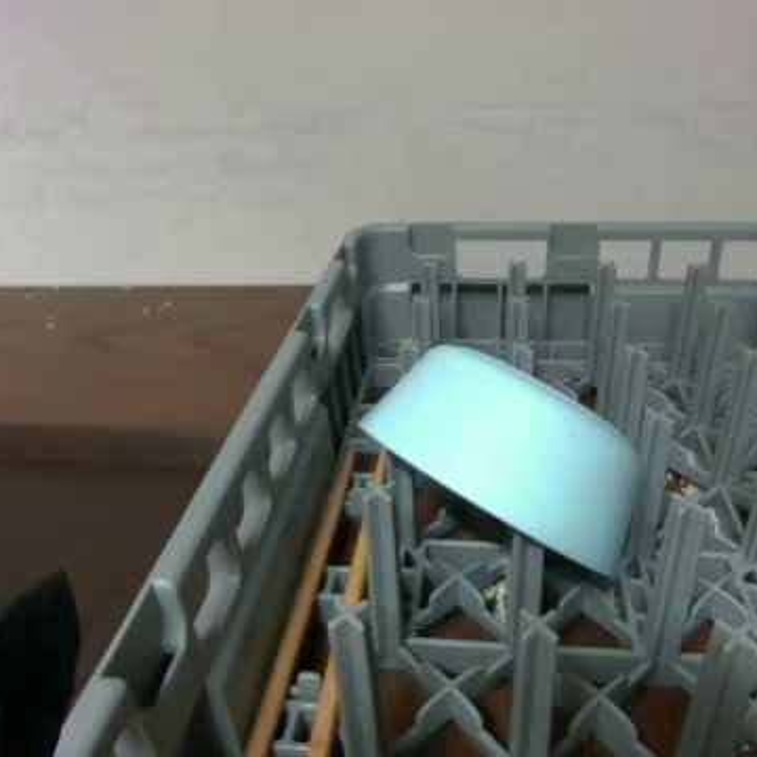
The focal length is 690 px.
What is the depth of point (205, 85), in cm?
55.4
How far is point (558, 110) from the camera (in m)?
0.542
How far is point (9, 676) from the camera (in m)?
0.077
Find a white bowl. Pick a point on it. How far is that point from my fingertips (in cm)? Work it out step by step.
Where the fingertips would meet: pixel (420, 625), depth: about 9.5 cm
White bowl: pixel (467, 419), depth: about 23.6 cm
Forward = object depth - fingertip depth = 23.6 - 9.5 = 14.1 cm
Right of the fingertips: about 1.6 cm
Down from the fingertips: about -1.9 cm
Distance = sqrt(forward^2 + right^2 + down^2) = sqrt(14.1^2 + 1.6^2 + (-1.9)^2) = 14.3 cm
